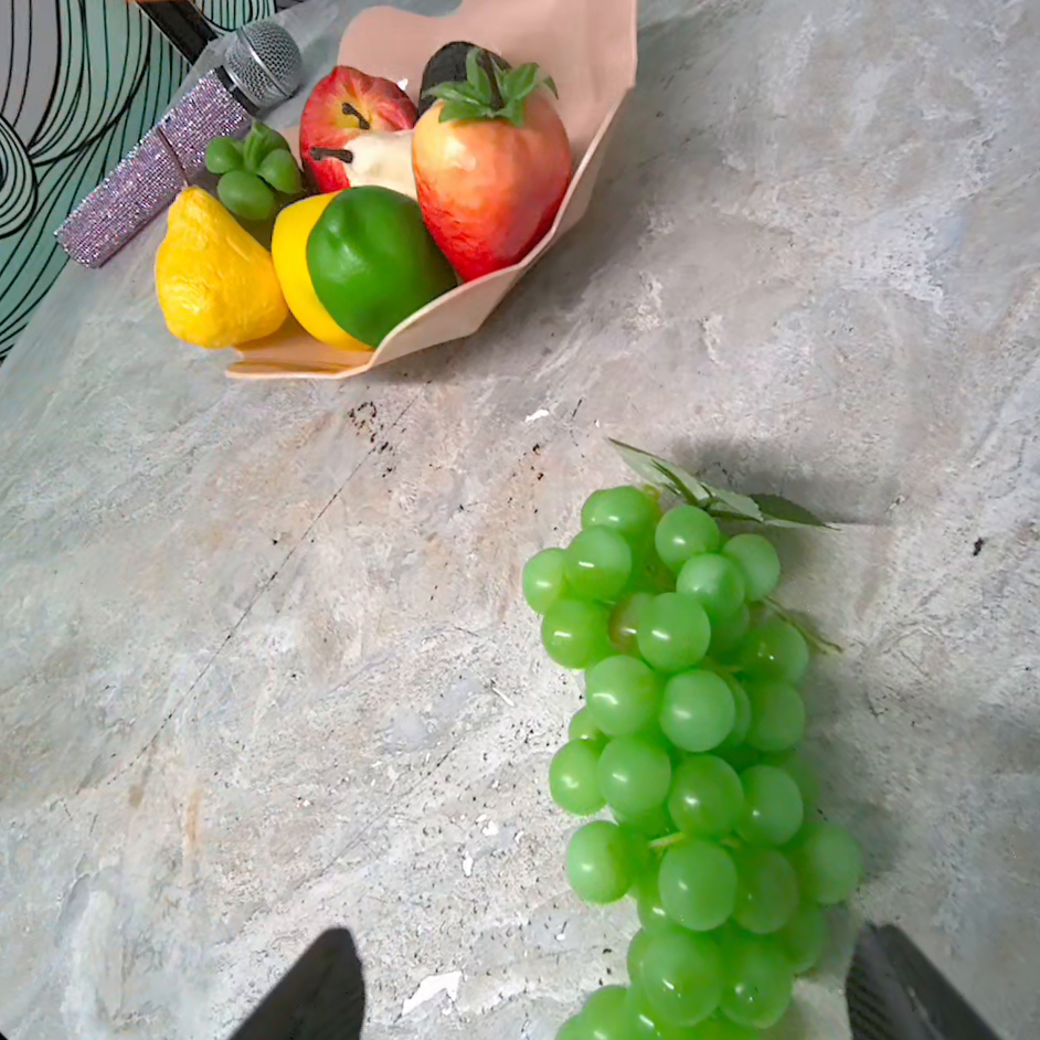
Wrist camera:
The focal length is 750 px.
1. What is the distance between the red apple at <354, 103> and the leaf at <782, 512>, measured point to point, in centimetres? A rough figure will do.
I get 29 centimetres.
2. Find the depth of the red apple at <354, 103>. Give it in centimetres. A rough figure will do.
About 36 centimetres.
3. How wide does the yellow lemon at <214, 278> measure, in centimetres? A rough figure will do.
Around 5 centimetres across.
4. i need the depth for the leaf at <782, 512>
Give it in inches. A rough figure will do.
10 inches from the camera.
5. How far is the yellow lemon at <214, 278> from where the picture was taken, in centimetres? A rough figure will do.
It's about 32 centimetres away.
